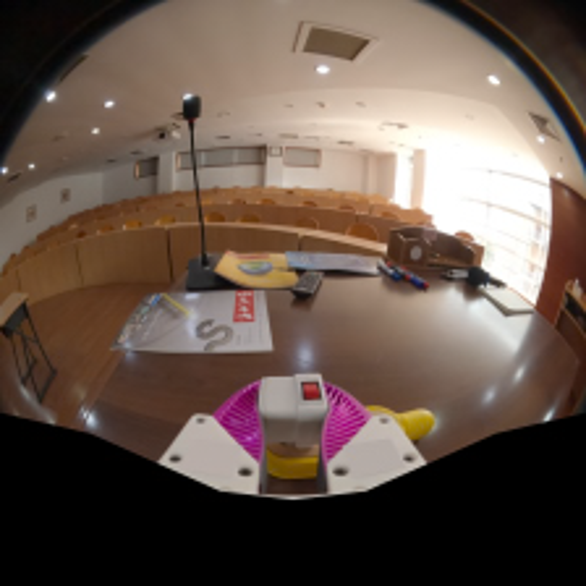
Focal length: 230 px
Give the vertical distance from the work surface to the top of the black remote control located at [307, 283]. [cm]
~2.1 cm.
